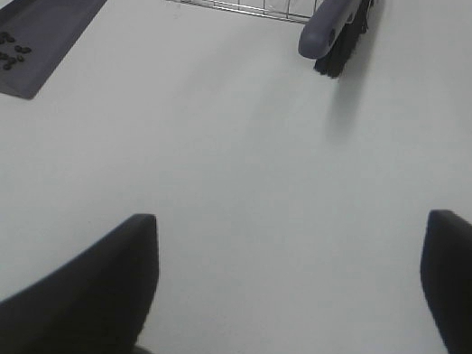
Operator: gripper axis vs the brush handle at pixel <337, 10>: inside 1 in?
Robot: no
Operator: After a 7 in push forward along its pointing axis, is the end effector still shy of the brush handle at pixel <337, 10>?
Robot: yes
